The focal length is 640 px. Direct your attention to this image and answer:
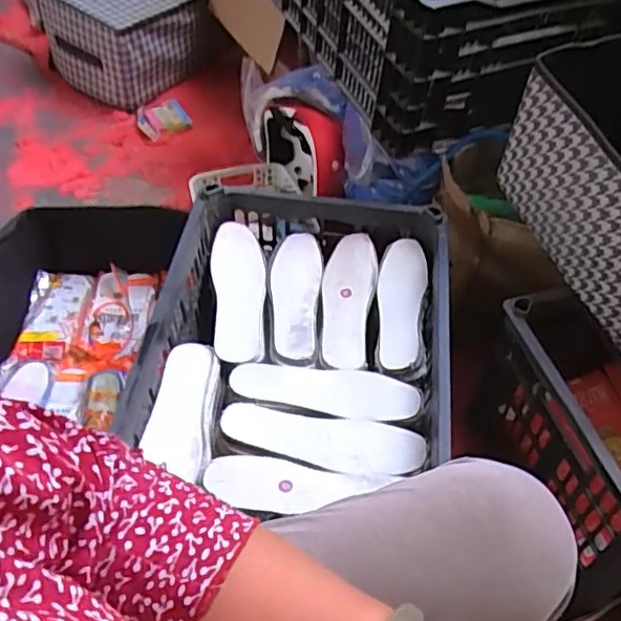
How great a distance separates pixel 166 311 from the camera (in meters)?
0.778

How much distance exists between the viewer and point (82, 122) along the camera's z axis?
158.9 centimetres

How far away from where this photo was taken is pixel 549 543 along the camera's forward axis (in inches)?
15.38

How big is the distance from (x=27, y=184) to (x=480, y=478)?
51.18 inches

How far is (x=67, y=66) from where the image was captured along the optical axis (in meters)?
1.719

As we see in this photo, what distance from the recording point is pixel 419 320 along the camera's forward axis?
0.819m

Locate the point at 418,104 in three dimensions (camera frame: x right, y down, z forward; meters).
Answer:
(0.148, -0.276, 0.890)

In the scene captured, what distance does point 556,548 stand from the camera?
39.3cm

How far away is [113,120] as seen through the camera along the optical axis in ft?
5.200

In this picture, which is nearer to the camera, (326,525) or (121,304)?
(326,525)

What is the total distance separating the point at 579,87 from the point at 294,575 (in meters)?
0.791

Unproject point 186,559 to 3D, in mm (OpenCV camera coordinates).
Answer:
(-60, 120, 299)

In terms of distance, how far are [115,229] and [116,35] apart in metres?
0.658

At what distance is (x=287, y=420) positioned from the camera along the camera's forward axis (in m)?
0.723

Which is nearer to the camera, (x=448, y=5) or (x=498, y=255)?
(x=448, y=5)

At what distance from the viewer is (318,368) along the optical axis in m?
0.784

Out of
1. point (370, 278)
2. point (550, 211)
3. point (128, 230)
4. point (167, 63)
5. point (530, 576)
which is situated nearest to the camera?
point (530, 576)

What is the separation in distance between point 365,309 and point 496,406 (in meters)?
0.238

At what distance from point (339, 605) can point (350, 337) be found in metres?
0.540

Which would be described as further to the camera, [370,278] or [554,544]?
[370,278]

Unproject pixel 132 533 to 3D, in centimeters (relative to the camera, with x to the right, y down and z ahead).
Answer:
(-8.6, 10.8, 30.3)

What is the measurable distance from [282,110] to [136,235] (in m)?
0.361

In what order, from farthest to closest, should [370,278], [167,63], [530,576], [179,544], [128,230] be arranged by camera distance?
1. [167,63]
2. [128,230]
3. [370,278]
4. [530,576]
5. [179,544]
